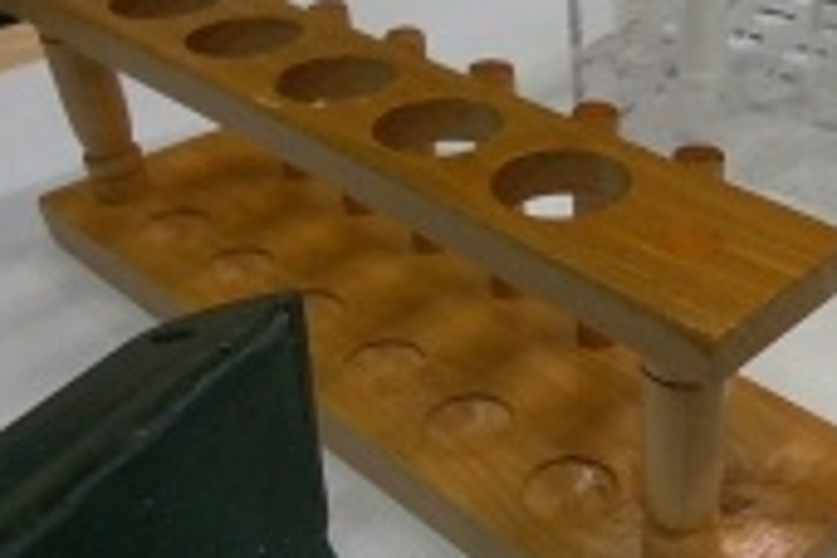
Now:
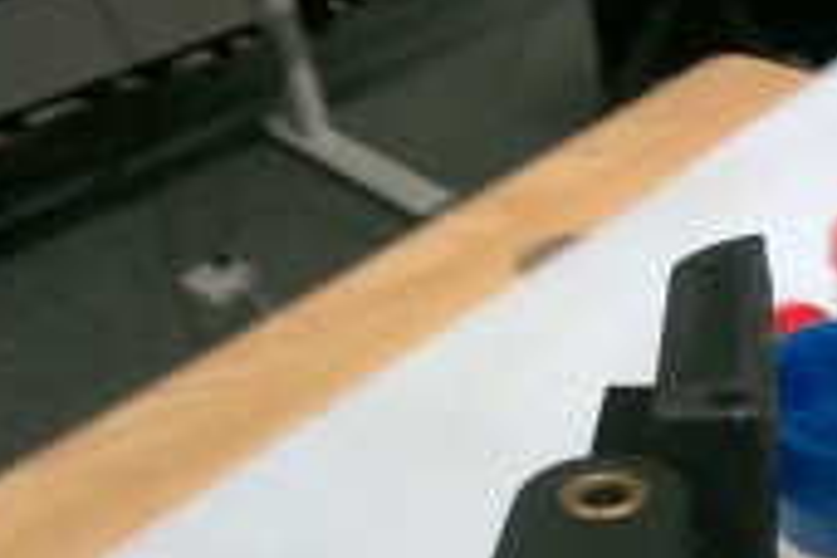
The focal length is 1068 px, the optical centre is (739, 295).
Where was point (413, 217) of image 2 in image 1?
hidden
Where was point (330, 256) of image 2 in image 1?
hidden
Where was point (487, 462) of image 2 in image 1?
hidden
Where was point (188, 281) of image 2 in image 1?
hidden
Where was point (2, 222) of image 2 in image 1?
out of view
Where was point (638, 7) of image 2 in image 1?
out of view
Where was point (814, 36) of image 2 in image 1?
out of view
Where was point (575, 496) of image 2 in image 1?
on the gripper
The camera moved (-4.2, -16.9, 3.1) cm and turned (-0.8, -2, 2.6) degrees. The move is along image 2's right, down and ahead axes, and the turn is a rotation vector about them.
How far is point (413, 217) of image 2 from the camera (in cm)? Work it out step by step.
Same point in image 1: hidden, so can't triangulate
Depth ~ 168.1 cm
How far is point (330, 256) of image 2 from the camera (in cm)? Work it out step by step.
Same point in image 1: hidden, so can't triangulate
Depth ~ 160.9 cm
